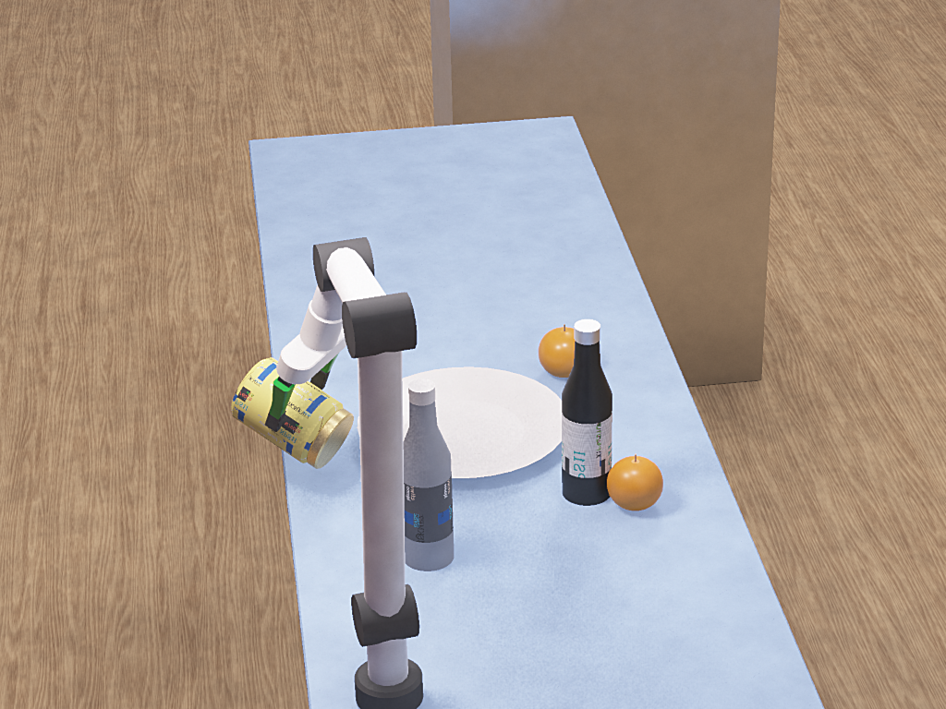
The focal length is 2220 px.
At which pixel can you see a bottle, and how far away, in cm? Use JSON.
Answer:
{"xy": [587, 422], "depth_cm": 260.2}

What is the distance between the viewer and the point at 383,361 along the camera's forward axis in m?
2.079

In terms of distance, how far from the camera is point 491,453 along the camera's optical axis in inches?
108.61

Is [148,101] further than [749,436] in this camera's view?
Yes

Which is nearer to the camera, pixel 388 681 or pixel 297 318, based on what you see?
pixel 388 681

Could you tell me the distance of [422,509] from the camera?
250.9 centimetres

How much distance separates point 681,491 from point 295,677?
104.5 centimetres

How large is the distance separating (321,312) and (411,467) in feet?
0.692

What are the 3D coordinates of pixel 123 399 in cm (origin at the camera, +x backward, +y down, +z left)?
(-426.7, 8.6, 67.3)

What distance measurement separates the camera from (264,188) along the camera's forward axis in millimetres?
3443

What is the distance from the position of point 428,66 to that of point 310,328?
318.5 cm

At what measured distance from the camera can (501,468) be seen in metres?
2.706

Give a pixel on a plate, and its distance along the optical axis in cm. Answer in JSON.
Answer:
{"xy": [491, 418], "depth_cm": 283.1}

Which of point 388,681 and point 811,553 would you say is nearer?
point 388,681

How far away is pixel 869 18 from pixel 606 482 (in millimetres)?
3513

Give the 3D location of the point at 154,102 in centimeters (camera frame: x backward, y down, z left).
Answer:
(-550.5, -62.5, 79.0)

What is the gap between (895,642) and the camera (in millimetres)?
3554

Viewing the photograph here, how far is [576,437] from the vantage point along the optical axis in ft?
8.581

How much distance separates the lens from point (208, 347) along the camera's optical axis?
14.549ft
